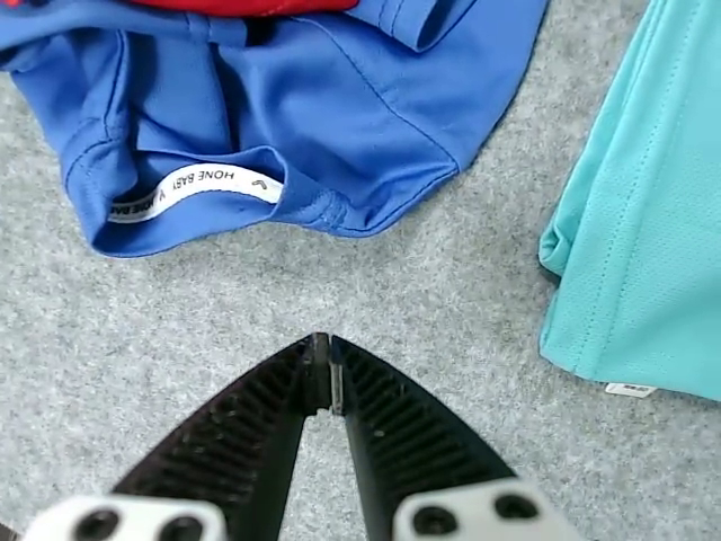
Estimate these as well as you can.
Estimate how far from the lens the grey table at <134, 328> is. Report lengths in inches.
8.5 in
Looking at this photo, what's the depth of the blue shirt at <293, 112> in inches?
6.9 in
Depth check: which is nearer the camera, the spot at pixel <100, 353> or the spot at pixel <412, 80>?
The spot at pixel <412, 80>
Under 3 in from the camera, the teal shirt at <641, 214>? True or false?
False
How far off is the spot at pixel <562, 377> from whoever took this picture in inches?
7.4 in
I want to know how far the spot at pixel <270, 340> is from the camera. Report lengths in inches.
8.1 in
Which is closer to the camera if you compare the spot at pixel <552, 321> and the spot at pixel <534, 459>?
The spot at pixel <552, 321>
